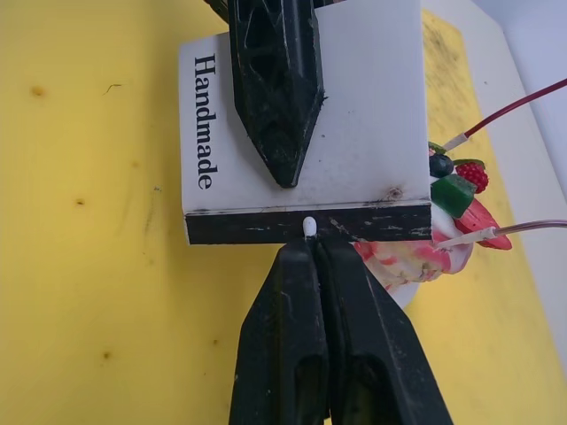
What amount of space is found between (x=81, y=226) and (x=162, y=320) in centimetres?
5.5

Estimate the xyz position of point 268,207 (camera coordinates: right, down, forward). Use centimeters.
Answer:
(-0.4, -0.1, 11.3)

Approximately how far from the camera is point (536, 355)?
335mm

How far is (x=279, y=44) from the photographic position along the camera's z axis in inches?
3.94

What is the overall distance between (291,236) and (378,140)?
0.131ft

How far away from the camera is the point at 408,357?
0.202 ft

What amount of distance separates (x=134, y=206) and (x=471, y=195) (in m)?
0.164

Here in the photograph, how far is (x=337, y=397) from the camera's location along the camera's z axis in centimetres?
6.6

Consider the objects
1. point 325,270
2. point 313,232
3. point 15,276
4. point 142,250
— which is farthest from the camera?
point 142,250

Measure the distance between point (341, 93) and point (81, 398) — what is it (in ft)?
0.480

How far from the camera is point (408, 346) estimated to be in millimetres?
64

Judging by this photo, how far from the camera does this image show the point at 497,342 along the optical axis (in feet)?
0.995

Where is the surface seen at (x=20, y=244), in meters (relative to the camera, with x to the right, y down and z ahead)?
(-0.103, 0.014, 0.136)

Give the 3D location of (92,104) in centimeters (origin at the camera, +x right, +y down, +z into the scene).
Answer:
(-9.4, -5.2, 17.1)

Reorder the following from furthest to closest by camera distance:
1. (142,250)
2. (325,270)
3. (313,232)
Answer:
(142,250) → (313,232) → (325,270)

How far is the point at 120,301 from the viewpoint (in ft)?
0.491

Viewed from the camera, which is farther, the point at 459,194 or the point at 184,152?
the point at 459,194

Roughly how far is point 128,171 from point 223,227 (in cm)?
7.8

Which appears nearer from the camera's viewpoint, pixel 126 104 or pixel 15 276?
pixel 15 276

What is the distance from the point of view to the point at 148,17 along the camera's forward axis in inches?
8.27

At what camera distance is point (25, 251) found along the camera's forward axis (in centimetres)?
13.6

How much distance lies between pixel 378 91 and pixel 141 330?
0.135 meters
